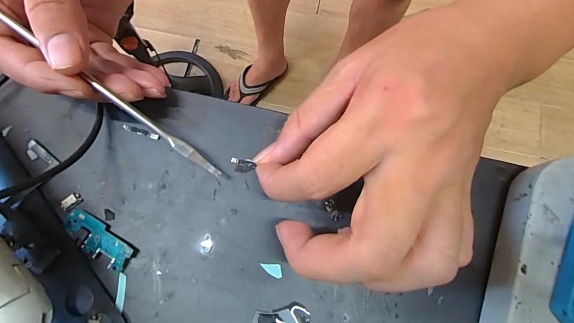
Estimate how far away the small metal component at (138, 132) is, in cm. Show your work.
Opposite edges: (122, 126), (159, 138)
Physical span ≈ 2.4 cm
Span in the image = sqrt((159 - 122)^2 + (138 - 126)^2) = 39 px
Focal length ≈ 310 px
Distance from the camera = focal length * physical span / span in the image = 310 * 2.4 / 39 = 19.1 cm
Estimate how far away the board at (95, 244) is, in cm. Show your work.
Opposite edges: (67, 214), (126, 263)
Physical span ≈ 4.3 cm
Span in the image = sqrt((126 - 67)^2 + (263 - 214)^2) = 77 px
Distance from the camera = focal length * physical span / span in the image = 310 * 4.3 / 77 = 17.3 cm
